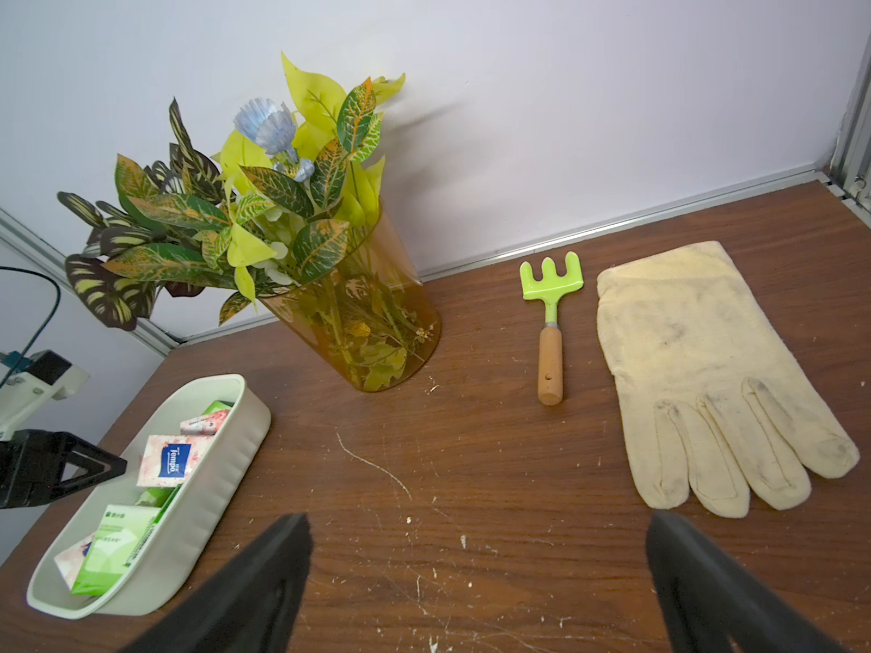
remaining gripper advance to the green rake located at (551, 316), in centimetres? 31.5 centimetres
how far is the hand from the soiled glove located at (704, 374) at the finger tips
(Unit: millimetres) 287 millimetres
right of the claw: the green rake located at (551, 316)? Yep
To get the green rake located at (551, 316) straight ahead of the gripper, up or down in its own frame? Down
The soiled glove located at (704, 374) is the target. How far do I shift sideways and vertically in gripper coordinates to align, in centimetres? Right: 19.4 centimetres and down: 8.0 centimetres
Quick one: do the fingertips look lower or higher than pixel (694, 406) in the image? Lower
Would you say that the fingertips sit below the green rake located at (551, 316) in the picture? Yep
